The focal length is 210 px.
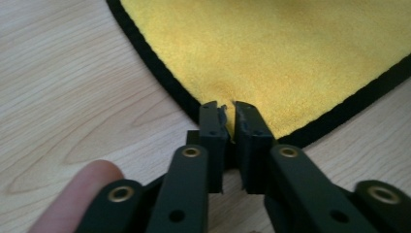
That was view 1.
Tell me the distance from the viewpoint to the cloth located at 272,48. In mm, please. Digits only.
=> 139
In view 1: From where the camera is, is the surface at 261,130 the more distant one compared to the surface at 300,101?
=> No.
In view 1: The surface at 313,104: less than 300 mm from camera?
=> Yes.
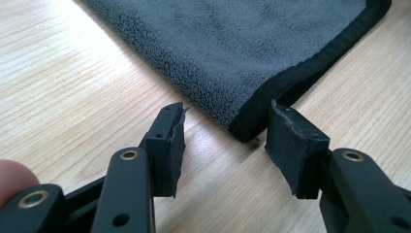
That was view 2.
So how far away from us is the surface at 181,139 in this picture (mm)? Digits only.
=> 87
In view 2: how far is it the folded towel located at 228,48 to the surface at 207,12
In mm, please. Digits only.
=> 44
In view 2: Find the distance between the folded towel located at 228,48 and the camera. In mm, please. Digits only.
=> 131
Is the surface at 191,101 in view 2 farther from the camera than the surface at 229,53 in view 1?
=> No.
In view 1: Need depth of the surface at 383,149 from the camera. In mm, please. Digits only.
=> 110
